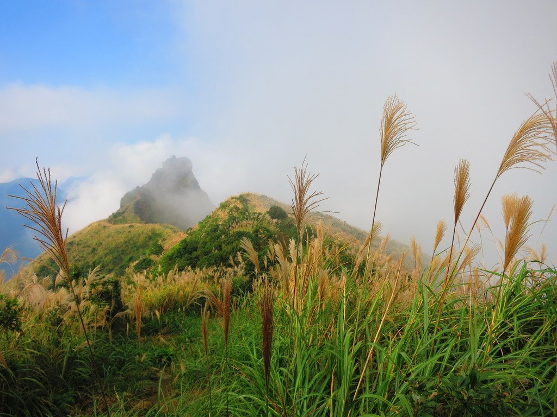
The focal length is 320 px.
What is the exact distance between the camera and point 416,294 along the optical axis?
8.80 feet

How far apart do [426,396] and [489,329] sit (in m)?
0.89

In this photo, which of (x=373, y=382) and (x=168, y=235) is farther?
(x=168, y=235)

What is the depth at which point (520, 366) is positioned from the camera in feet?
7.75

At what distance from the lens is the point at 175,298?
7.08m

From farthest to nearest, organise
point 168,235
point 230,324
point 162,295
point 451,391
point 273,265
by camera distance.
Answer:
1. point 168,235
2. point 273,265
3. point 162,295
4. point 230,324
5. point 451,391

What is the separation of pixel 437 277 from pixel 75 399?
13.9 ft

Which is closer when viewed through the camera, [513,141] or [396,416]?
[396,416]

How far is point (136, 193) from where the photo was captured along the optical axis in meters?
67.5

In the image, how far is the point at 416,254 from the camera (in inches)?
138

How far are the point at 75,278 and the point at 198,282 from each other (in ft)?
7.48

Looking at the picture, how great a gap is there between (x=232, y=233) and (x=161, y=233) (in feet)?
73.9

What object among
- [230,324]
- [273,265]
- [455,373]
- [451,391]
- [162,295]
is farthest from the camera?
[273,265]

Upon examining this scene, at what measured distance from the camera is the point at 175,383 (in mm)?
3814

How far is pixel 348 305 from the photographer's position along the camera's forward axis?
3492 mm

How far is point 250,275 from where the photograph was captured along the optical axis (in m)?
9.42

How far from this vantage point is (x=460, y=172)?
7.93ft

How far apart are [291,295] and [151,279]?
6.66 meters

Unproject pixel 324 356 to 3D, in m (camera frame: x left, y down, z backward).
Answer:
(-0.39, 1.27, -2.70)

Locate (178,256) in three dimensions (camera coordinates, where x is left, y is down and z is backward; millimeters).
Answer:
(3891, 1866, -12258)

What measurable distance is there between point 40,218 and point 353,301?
2987 millimetres

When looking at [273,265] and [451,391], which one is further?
[273,265]

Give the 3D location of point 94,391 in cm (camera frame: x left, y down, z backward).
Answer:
(221, 220, -380)
